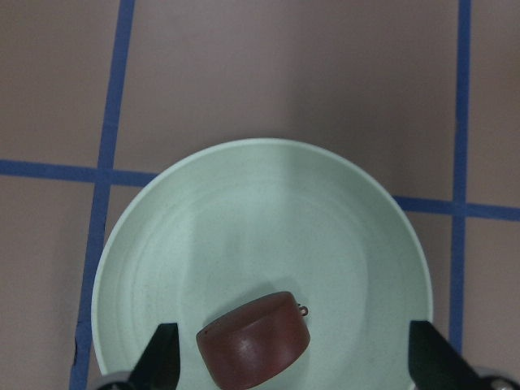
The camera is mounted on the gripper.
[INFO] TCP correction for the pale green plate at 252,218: left by 1.9 cm, up by 3.4 cm
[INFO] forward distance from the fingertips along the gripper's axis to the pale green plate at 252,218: 8.6 cm
